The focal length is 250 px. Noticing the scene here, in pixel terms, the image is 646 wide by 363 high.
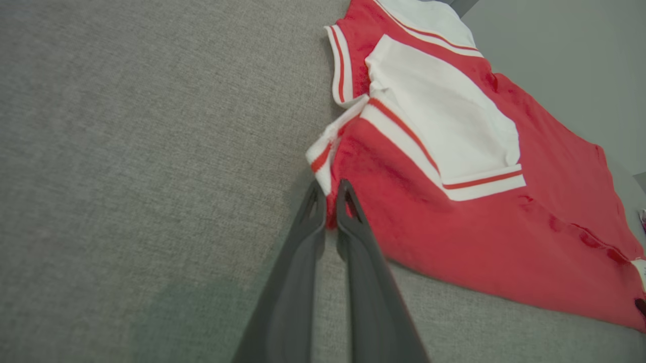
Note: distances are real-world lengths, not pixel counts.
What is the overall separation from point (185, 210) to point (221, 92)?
0.065m

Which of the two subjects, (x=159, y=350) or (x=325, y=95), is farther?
(x=325, y=95)

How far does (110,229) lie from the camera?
93 millimetres

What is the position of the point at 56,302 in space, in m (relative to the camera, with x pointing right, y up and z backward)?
(-0.094, -0.045, -0.080)

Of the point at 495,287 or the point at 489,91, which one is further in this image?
the point at 489,91

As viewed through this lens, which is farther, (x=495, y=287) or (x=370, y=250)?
(x=495, y=287)

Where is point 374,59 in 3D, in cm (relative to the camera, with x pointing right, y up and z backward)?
(3.7, 8.1, -17.4)

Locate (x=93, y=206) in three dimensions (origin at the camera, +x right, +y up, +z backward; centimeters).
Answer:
(-9.0, -1.3, -9.3)

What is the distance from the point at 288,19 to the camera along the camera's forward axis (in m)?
0.172

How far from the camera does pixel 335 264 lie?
0.122m

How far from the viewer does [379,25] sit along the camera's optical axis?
203 millimetres

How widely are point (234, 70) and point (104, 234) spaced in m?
0.100

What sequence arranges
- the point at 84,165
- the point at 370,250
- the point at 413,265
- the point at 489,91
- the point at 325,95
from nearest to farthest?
the point at 370,250 → the point at 84,165 → the point at 413,265 → the point at 325,95 → the point at 489,91

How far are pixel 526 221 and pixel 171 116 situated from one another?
0.247 metres

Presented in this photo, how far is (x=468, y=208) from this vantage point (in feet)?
0.524

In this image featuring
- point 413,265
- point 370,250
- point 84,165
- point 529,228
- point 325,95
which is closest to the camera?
point 370,250

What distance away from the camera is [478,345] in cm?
14.1

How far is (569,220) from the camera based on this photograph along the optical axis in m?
0.216

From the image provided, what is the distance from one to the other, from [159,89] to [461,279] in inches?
7.77

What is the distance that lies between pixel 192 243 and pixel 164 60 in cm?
9.5

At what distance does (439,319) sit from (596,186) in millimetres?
306

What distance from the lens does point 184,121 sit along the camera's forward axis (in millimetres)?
117

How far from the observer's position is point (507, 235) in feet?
0.554
